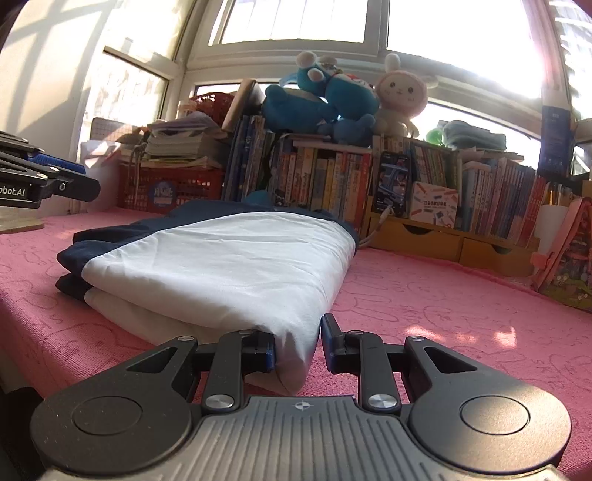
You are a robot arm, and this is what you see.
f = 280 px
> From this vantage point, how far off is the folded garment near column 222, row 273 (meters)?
It's 0.151 m away.
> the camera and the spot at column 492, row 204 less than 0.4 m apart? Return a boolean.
false
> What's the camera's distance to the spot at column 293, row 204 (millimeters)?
Its depth is about 678 mm.
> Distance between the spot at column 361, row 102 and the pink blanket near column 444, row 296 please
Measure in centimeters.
Estimated: 50.2 cm.
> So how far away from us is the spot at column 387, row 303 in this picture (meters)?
Estimated at 0.300 m.
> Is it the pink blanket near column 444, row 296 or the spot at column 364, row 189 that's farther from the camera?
That's the spot at column 364, row 189.
